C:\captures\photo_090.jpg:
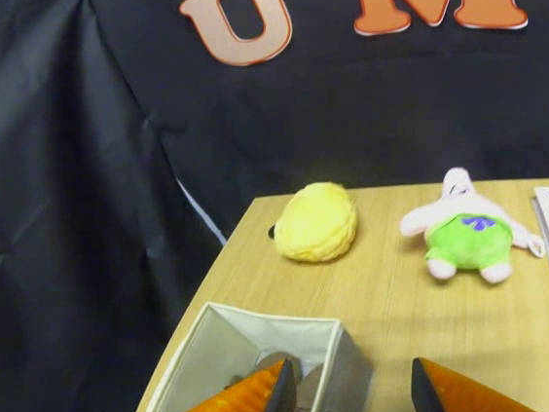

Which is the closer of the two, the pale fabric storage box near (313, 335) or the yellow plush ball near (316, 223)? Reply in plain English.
The nearer one is the pale fabric storage box.
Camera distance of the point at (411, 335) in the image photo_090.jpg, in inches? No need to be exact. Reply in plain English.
16 inches from the camera.
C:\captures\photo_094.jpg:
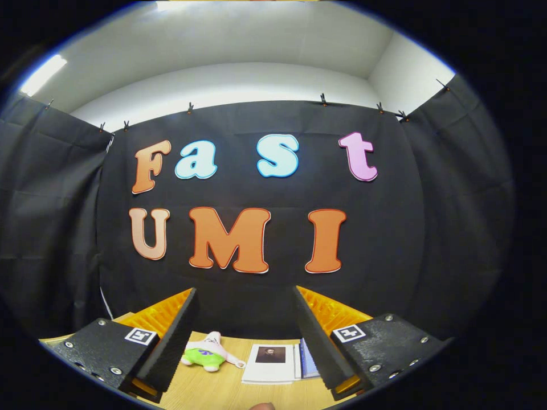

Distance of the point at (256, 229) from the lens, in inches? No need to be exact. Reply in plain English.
Approximately 31 inches.
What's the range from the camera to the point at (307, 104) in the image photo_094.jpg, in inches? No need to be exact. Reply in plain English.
The point at (307, 104) in the image photo_094.jpg sits about 38 inches away.
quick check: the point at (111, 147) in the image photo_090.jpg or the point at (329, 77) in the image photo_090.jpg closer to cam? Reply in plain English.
The point at (329, 77) in the image photo_090.jpg sits closer.
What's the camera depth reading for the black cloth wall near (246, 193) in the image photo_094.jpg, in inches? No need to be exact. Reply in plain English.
I'd say 33 inches.
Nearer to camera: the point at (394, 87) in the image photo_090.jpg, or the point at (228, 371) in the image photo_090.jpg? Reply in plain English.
the point at (228, 371) in the image photo_090.jpg
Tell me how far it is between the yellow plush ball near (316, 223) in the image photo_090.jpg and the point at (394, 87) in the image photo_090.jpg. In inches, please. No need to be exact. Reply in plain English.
That's roughly 16 inches.
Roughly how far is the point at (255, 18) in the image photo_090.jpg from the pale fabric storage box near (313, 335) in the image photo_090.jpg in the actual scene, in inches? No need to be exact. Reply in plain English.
Roughly 30 inches in a straight line.
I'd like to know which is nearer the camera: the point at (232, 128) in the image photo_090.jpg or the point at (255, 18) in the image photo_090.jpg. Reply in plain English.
The point at (255, 18) in the image photo_090.jpg is closer to the camera.
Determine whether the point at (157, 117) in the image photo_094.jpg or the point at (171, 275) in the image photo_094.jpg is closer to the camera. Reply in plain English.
Should be the point at (171, 275) in the image photo_094.jpg.
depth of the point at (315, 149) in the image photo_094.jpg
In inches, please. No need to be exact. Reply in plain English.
I'd say 35 inches.
